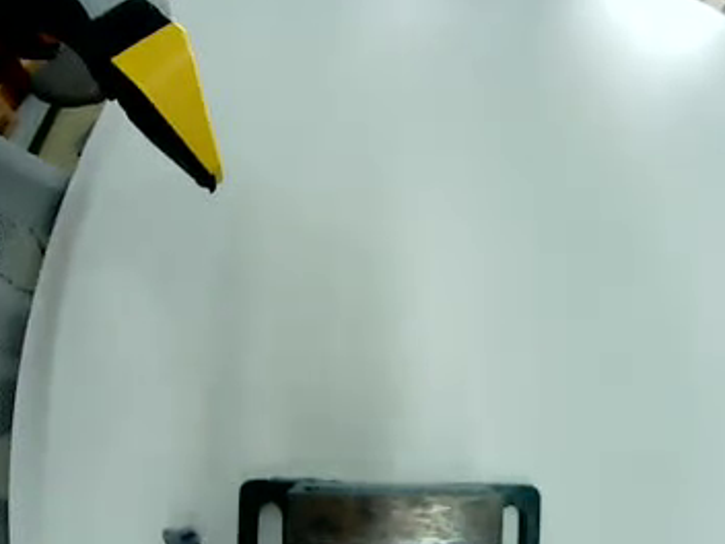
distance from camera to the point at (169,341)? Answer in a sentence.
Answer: Along the camera's viewing axis, the point at (169,341) is 210mm out.
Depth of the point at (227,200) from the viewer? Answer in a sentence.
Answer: The distance from the camera to the point at (227,200) is 247mm.
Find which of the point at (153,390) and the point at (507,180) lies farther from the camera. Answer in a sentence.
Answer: Out of the point at (153,390) and the point at (507,180), the one further from the camera is the point at (507,180).
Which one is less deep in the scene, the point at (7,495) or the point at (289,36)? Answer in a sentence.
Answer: Of the point at (7,495) and the point at (289,36), the one in front from the camera's view is the point at (7,495).
